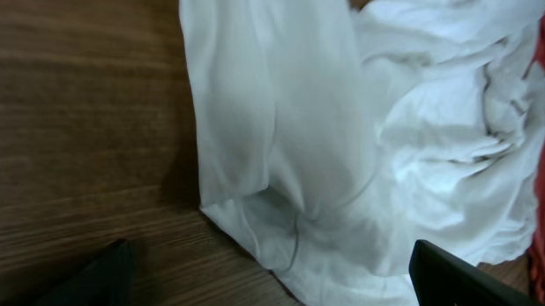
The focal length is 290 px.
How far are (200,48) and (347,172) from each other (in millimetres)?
86

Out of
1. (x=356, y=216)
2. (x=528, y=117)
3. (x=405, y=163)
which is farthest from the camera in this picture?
(x=528, y=117)

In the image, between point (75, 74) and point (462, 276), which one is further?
point (75, 74)

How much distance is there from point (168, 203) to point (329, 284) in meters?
0.106

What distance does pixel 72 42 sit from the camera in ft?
0.322

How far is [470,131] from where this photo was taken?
0.943 ft

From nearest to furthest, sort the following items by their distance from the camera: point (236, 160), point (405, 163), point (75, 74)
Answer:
1. point (75, 74)
2. point (236, 160)
3. point (405, 163)

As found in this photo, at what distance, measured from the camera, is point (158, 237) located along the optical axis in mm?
113

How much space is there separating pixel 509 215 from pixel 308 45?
0.333 meters

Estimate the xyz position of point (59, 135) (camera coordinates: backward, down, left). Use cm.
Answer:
(-9.5, -0.6, 7.1)

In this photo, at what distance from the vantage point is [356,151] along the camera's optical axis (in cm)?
13.6

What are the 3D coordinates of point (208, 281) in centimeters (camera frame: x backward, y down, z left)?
(-12.5, 5.6, 2.8)

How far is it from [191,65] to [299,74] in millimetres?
49

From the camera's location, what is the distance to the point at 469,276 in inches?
2.67

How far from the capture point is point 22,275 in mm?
89

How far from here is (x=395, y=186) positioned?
18.8 centimetres

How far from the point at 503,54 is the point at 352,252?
1.040 feet

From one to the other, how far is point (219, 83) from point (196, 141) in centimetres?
2.7

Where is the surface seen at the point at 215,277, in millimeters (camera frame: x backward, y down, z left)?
(-127, 55, 26)

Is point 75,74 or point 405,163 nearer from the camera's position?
point 75,74

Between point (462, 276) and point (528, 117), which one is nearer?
point (462, 276)

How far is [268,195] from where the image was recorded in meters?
0.141

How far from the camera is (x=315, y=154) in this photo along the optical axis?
0.439 feet
